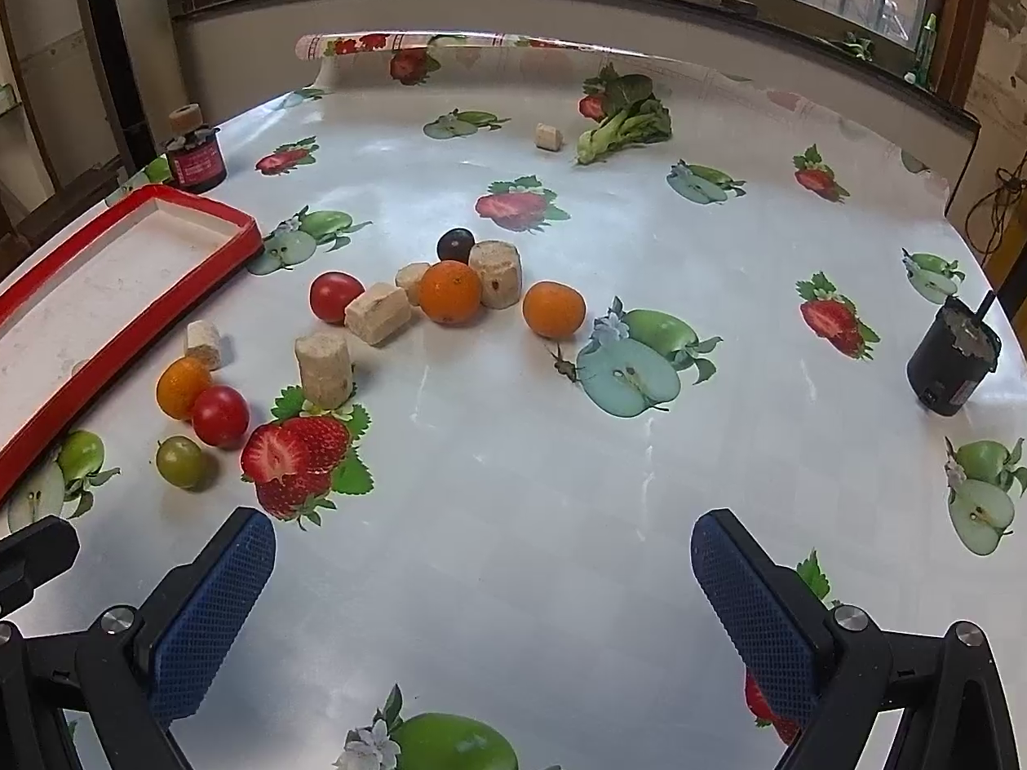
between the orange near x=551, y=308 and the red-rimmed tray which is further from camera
the red-rimmed tray
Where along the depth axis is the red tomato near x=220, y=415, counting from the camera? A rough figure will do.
9 inches
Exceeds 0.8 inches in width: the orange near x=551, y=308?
yep
